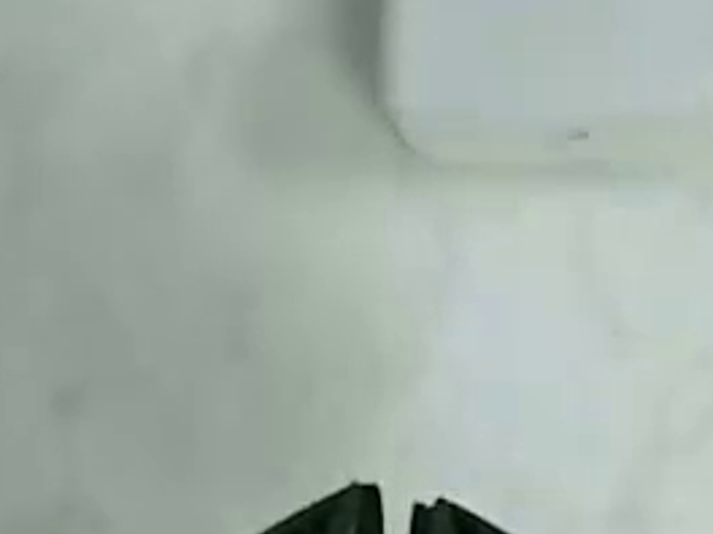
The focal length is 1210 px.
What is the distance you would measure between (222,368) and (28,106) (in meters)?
0.05

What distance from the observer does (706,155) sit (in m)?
0.18

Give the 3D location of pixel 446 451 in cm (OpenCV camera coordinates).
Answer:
(1.3, 2.6, 17.3)

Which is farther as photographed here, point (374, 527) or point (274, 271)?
point (274, 271)

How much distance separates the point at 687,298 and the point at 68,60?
98 mm

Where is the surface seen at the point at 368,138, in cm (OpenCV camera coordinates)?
(0.2, -1.9, 18.6)

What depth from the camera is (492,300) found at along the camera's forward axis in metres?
0.18

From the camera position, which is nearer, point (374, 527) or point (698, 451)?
point (374, 527)

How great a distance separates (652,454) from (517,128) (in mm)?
51

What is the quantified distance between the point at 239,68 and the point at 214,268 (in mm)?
31

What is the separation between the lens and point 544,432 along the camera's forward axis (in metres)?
0.17

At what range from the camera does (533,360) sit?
0.18m

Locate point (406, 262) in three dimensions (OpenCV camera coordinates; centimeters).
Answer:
(0.7, -0.1, 18.1)

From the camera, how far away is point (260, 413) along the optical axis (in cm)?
17.3

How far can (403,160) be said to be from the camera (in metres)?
0.18

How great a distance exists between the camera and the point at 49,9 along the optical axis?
0.623 ft

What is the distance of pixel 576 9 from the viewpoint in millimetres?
173

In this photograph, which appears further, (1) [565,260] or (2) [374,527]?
(1) [565,260]

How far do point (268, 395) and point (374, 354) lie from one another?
1.6cm

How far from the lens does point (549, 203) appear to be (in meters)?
0.18

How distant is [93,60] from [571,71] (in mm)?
70
